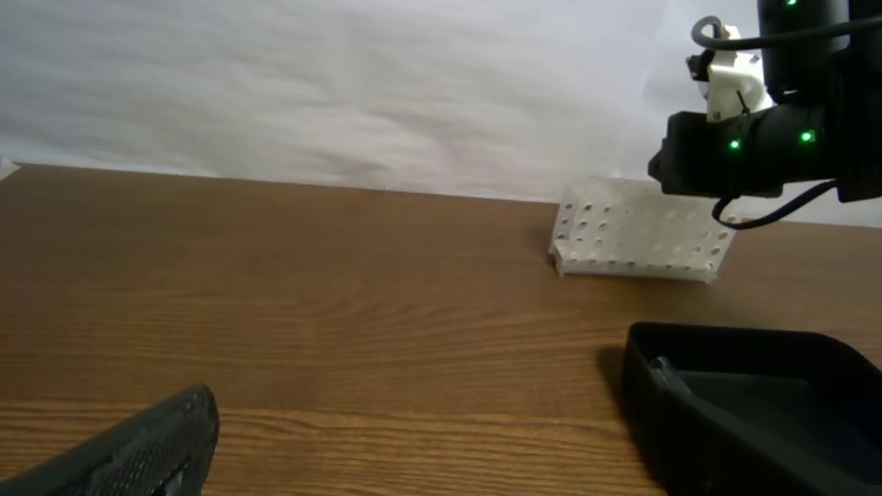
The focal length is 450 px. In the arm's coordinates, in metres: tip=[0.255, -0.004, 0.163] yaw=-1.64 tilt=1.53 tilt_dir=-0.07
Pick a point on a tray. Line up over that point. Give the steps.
Tray: pixel (751, 400)
Going straight down, the gripper lands: below the picture
Offset right in the picture ≈ 0.257 m
Offset up in the picture ≈ 0.182 m
Picture right, in the arm's axes = (cos(yaw), sin(yaw)) = (cos(-1.64), sin(-1.64)) = (-0.069, -0.998)
Picture up, in the arm's axes = (-sin(yaw), cos(yaw)) = (0.998, -0.069)
Move = offset right · picture right + offset up · picture up = 0.257 · (-0.069, -0.998) + 0.182 · (0.998, -0.069) = (0.164, -0.269) m
Target = tip + move = (0.255, -0.004) + (0.164, -0.269) = (0.419, -0.273) m
Length of the move = √(0.164² + (-0.269)²) = 0.315 m
Already lined up (within 0.02 m)? 0.315 ≥ 0.02, so no
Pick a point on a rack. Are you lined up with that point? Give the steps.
Rack: pixel (641, 241)
Going straight down, the gripper lands: below the picture
Offset right in the picture ≈ 0.221 m
Offset up in the picture ≈ 0.355 m
Picture right, in the arm's axes = (cos(yaw), sin(yaw)) = (cos(-1.64), sin(-1.64)) = (-0.069, -0.998)
Picture up, in the arm's axes = (-sin(yaw), cos(yaw)) = (0.998, -0.069)
Move = offset right · picture right + offset up · picture up = 0.221 · (-0.069, -0.998) + 0.355 · (0.998, -0.069) = (0.339, -0.245) m
Target = tip + move = (0.255, -0.004) + (0.339, -0.245) = (0.594, -0.249) m
Length of the move = √(0.339² + (-0.245)²) = 0.418 m
Lined up (within 0.02 m)? 0.418 ≥ 0.02, so no
